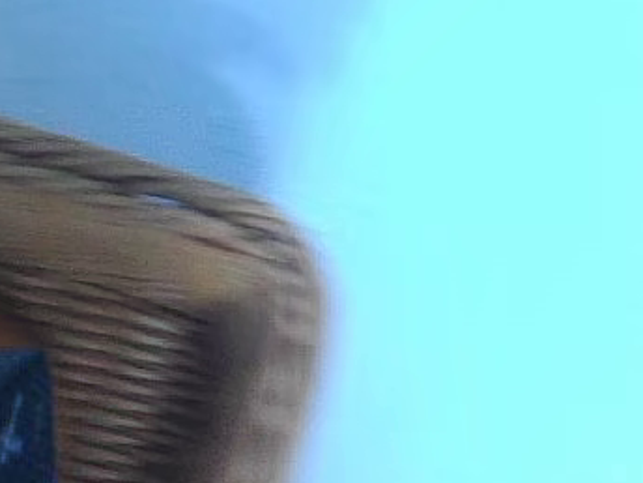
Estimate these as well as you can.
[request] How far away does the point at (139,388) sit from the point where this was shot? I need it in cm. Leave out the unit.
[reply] 32.0
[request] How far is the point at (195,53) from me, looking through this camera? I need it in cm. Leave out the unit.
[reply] 33.1
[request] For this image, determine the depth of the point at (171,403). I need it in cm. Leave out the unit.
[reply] 31.7
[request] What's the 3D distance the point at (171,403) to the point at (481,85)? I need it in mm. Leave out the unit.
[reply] 146
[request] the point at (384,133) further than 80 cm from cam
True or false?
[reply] False.
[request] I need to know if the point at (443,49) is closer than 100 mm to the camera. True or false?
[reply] False.
